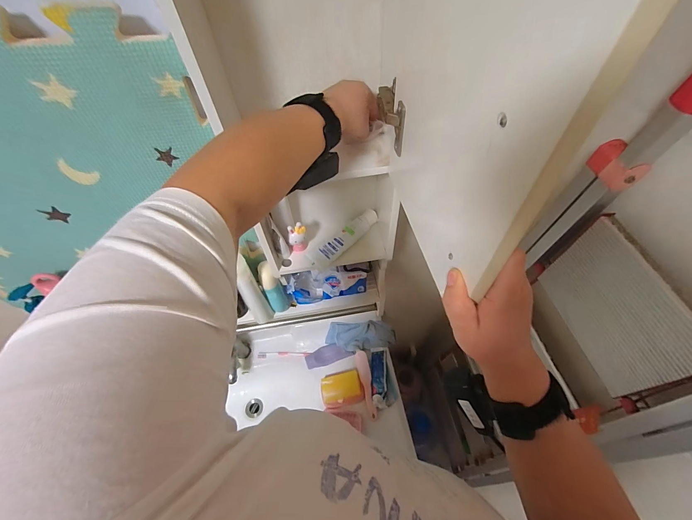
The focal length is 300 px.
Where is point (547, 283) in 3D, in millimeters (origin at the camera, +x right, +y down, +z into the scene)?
(389, 45, 583)

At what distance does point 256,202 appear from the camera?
0.783ft

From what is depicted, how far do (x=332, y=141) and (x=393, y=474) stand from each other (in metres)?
0.331

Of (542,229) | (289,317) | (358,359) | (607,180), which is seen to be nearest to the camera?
(607,180)

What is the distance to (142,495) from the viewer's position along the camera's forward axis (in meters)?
0.109

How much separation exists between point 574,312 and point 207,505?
61.1 cm

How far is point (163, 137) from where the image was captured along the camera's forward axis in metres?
0.409

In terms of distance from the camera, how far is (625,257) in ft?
1.427

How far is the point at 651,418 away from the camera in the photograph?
0.424m

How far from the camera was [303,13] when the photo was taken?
1.219 ft

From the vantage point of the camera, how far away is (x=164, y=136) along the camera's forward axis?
16.08 inches

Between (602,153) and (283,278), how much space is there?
23.55 inches

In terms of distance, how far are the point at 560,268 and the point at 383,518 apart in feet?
1.724

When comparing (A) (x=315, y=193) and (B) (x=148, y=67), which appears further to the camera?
(A) (x=315, y=193)

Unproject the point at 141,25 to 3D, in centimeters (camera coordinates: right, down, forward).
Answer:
(-23.0, -26.2, 33.8)

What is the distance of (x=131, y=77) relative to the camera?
346mm

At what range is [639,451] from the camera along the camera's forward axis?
0.450 meters

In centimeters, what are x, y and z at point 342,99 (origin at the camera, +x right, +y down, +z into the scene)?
(-0.4, -18.4, 34.7)

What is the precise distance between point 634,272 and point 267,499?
53.2cm

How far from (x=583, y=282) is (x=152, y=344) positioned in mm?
613

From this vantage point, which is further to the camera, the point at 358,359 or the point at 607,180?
the point at 358,359

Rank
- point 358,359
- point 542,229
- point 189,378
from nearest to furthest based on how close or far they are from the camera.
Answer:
point 189,378, point 542,229, point 358,359

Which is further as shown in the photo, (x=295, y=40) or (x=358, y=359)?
(x=358, y=359)
